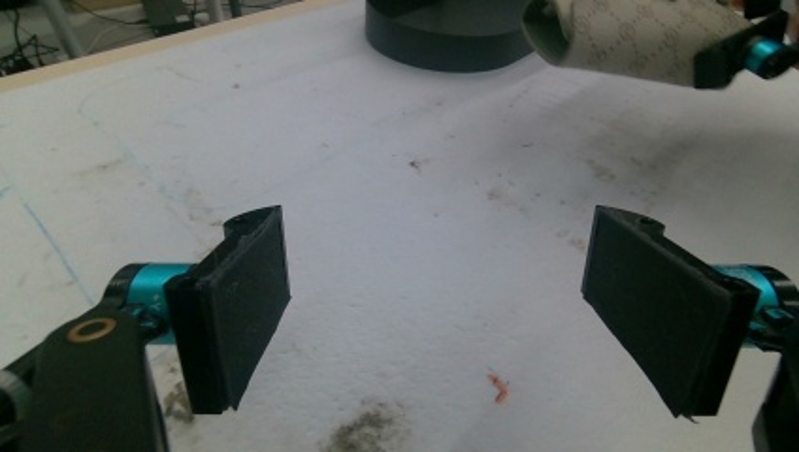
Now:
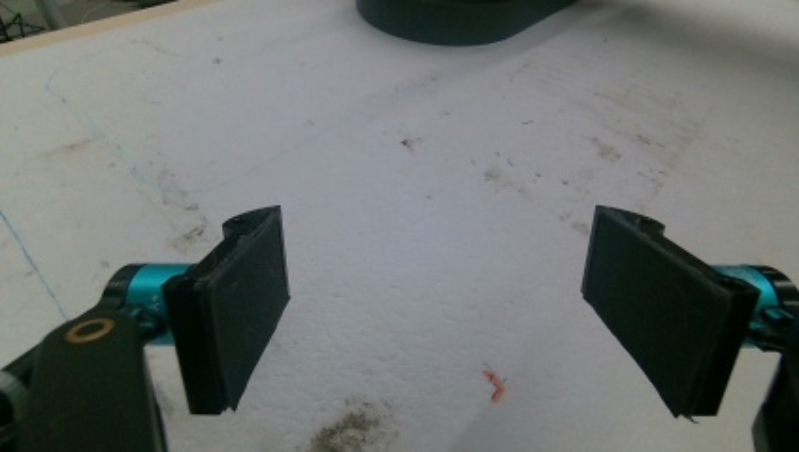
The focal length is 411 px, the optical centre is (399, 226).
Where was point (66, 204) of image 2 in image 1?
[101, 219]
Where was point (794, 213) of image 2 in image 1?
[777, 231]
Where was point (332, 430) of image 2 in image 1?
[350, 427]
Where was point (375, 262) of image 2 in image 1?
[387, 275]
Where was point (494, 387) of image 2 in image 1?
[498, 389]
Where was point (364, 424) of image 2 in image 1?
[379, 422]
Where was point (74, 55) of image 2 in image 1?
[103, 81]
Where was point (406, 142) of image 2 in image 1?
[413, 163]
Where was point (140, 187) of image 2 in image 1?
[168, 204]
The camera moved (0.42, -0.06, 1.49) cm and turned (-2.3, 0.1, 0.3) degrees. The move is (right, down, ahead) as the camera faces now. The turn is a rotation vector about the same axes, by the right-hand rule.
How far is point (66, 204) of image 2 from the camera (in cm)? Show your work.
In image 1: (101, 219)
Lens distortion: small
With the camera's turn undone = (101, 219) rotated by (2.3, -0.1, -0.3) degrees = (99, 204)
Parallax in x = 99 − 66 = 33 px
Pixels from centre = 99 − 399 = -300 px
Depth = (focal length × move right − pixels from centre × move ahead) / parallax = (411 × 0.42 − (-300) × 1.49) / 33 = (172.62 − (-447)) / 33 = 619.62 / 33 = 18.8 cm
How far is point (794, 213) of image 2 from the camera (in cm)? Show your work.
In image 1: (777, 231)
Lens distortion: small
With the camera's turn undone = (777, 231) rotated by (2.3, -0.1, -0.3) degrees = (776, 213)
Parallax in x = 776 − 794 = -18 px
Pixels from centre = 776 − 399 = 377 px
Depth = (focal length × move right − pixels from centre × move ahead) / parallax = (411 × 0.42 − 377 × 1.49) / (-18) = (172.62 − 561.73) / (-18) = -389.11 / (-18) = 21.6 cm
